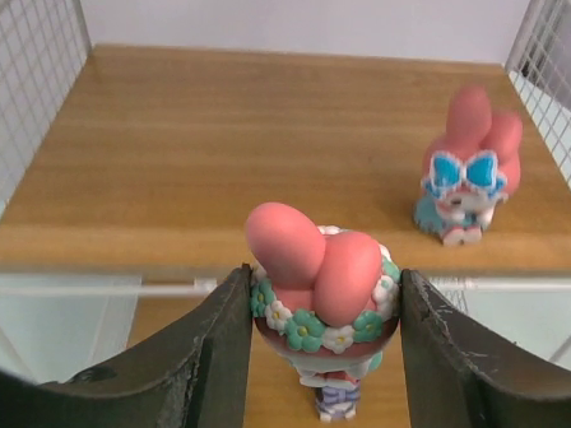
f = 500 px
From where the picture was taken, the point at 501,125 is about 0.20 m away.
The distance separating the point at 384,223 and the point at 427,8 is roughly 0.56 m.
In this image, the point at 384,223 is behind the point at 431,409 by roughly 0.15 m.
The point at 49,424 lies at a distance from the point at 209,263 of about 0.18 m.
